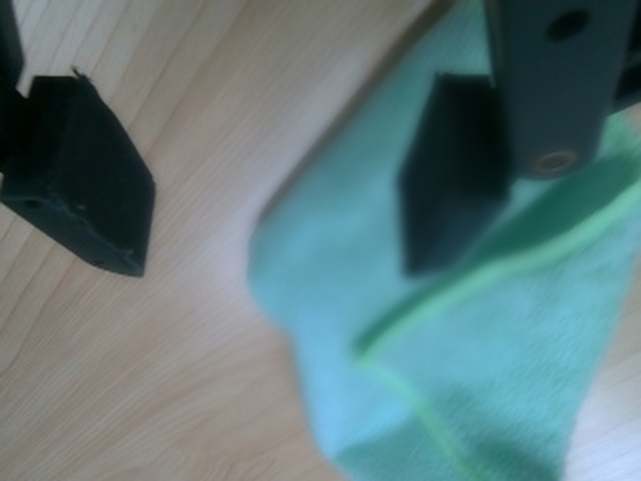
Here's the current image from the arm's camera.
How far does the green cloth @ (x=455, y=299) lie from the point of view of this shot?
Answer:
approximately 169 mm
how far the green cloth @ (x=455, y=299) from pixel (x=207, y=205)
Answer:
approximately 104 mm
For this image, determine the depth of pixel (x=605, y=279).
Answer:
approximately 153 mm
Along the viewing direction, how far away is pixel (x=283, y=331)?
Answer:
approximately 199 mm
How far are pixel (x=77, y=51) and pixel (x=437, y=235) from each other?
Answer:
approximately 141 mm
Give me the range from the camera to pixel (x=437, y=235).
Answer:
approximately 85 mm
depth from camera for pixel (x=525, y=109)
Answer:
approximately 62 mm
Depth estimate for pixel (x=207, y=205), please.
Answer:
approximately 172 mm
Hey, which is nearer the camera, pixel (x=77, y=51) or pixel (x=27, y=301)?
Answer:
pixel (x=77, y=51)
